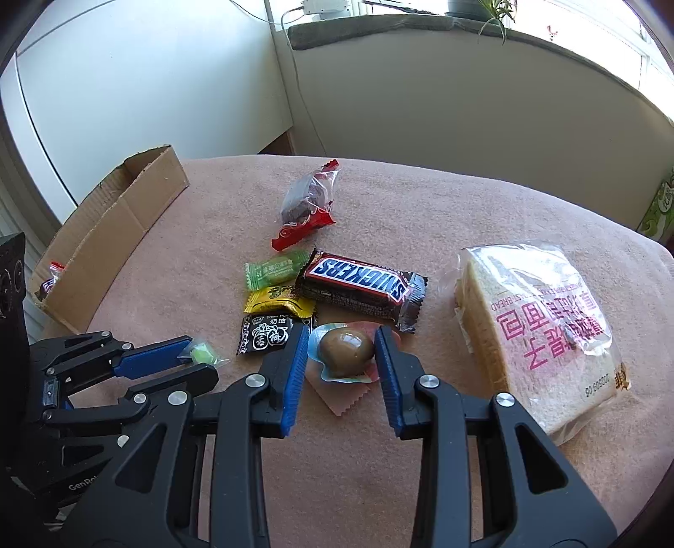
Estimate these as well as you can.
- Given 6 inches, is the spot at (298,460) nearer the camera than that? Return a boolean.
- True
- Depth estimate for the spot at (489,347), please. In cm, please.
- Roughly 10.0 centimetres
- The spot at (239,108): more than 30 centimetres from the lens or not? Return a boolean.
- True
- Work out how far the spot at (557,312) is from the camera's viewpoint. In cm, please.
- Roughly 8.7 centimetres
